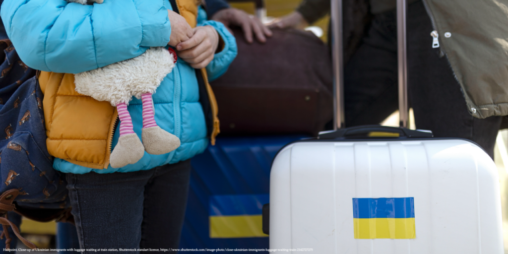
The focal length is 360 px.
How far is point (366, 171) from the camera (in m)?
0.619
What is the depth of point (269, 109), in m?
0.947
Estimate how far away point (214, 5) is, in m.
0.957
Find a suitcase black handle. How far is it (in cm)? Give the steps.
Position in the image: (373, 130)
Edge pixels: (319, 133), (431, 132)
Span in the image = sqrt((431 - 319)^2 + (133 - 132)^2) = 112 px
Actual span ≈ 21.9 cm
Distance = focal length * actual span / span in the image = 360 * 21.9 / 112 = 70.4 cm
